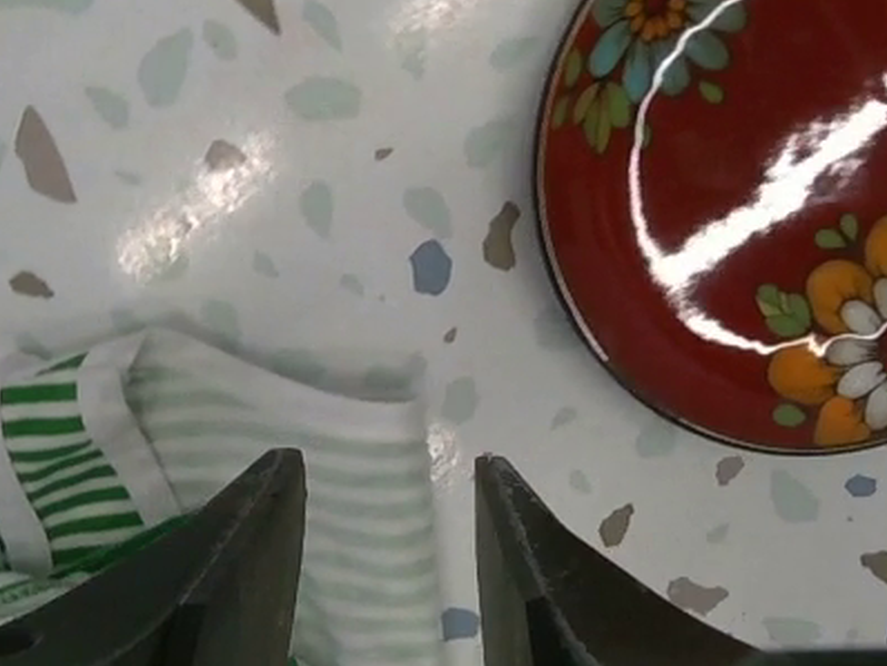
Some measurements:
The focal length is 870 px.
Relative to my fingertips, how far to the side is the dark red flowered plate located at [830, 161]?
Right: 4.6 inches.
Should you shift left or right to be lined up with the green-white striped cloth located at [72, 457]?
Left.
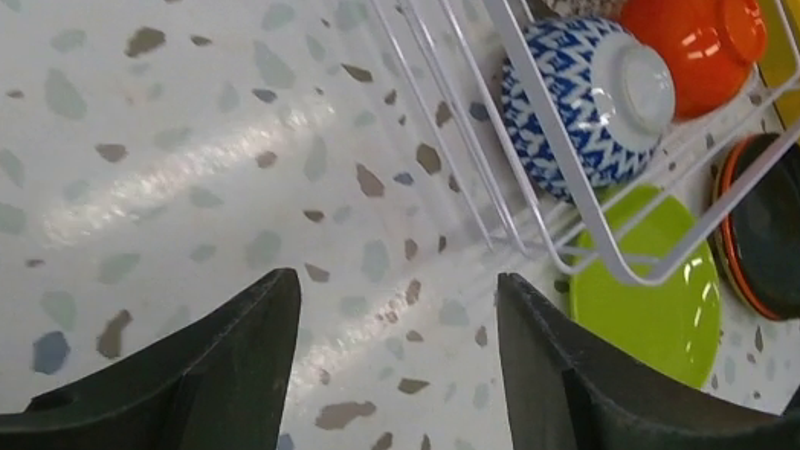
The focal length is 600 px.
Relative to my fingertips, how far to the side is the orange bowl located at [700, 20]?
Right: 7.3 inches.
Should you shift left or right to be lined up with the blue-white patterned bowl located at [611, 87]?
Right.
